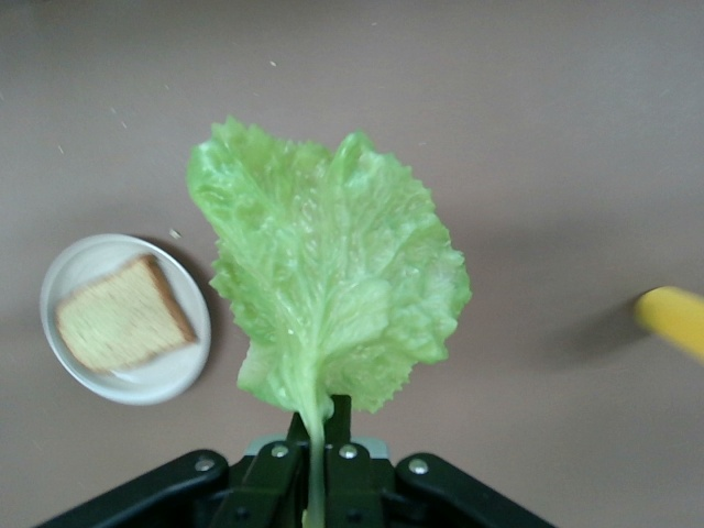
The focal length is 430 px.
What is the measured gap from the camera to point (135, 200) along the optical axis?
48.2 centimetres

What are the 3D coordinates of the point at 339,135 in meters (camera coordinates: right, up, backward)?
(-0.016, 0.137, -0.448)

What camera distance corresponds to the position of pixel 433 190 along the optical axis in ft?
1.475

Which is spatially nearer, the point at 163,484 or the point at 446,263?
the point at 163,484

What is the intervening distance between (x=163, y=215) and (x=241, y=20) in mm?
225

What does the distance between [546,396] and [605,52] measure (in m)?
0.364

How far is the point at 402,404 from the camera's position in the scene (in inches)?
19.59

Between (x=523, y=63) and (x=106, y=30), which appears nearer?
(x=523, y=63)

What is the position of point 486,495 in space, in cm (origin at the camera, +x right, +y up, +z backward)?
(3.1, -5.3, -9.8)

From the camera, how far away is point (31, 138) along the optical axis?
0.481 m

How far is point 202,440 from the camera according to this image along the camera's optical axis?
0.531 meters

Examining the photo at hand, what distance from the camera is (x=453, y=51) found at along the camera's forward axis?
42.3 cm

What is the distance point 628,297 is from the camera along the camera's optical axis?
451 mm

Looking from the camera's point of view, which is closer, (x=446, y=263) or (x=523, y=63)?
(x=446, y=263)

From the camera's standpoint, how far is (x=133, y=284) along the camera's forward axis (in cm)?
46.5

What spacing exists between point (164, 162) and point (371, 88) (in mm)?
241

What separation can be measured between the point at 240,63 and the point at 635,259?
46.3 centimetres

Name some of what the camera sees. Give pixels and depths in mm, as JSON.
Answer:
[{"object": "yellow squeeze bottle", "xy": [674, 319], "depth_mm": 400}, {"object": "beige plate", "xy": [77, 257], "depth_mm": 483}, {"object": "lettuce leaf", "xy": [330, 286], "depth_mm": 156}]
